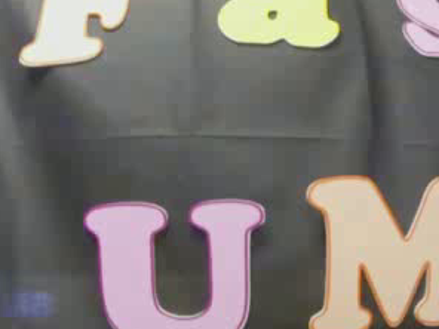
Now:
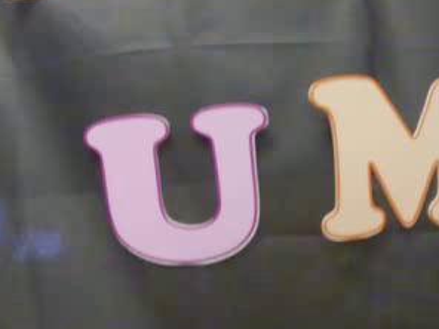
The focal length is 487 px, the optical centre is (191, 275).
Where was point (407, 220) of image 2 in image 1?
[392, 320]
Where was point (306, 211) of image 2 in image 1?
[294, 309]
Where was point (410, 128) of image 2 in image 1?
[403, 230]
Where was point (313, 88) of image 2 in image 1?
[312, 187]
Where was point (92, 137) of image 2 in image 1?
[91, 221]
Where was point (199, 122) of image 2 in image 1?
[197, 215]
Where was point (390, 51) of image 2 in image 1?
[391, 146]
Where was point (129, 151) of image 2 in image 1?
[127, 239]
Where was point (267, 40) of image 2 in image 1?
[270, 133]
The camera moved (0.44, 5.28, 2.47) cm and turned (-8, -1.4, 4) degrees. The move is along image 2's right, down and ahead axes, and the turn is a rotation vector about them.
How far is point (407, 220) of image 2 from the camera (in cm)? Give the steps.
In image 1: (392, 320)
Lens distortion: too large to triangulate
Depth: about 78.2 cm
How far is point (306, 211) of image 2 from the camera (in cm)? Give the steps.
In image 1: (294, 309)
Lens distortion: too large to triangulate
Depth: about 78.8 cm
